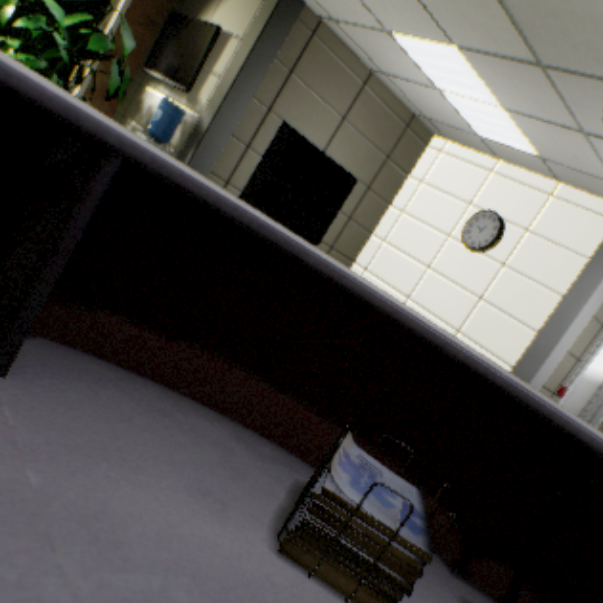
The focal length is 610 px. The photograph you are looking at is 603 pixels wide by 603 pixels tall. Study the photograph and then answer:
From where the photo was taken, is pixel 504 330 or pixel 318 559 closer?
pixel 318 559

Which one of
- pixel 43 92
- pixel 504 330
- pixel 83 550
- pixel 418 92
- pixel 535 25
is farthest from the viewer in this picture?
pixel 418 92

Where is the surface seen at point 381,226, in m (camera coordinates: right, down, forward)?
(1.24, -1.07, 9.31)

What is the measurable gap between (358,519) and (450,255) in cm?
764

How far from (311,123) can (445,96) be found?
1.71 m

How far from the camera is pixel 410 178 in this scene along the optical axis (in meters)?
9.25

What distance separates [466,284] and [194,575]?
24.7ft

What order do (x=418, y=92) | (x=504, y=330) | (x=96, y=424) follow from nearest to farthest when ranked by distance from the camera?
(x=96, y=424) < (x=504, y=330) < (x=418, y=92)

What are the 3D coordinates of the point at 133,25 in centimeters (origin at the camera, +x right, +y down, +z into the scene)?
(-229, -375, 910)

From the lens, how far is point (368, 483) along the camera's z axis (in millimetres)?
1029

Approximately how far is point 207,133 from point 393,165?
9.67ft

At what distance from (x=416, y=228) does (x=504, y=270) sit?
1.65 metres

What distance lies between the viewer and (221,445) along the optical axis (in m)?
1.22

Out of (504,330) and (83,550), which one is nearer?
(83,550)

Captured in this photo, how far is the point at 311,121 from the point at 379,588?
25.0 ft

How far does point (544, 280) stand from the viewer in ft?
23.5

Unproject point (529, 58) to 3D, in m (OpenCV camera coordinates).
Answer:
(1.86, -1.93, 5.07)

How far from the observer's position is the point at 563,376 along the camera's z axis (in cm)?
724

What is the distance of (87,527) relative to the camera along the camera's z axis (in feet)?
2.48

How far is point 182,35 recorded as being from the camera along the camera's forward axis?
838 cm

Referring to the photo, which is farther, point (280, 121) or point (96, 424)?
point (280, 121)

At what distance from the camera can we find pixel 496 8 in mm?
4687

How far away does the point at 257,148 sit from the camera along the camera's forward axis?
25.6ft
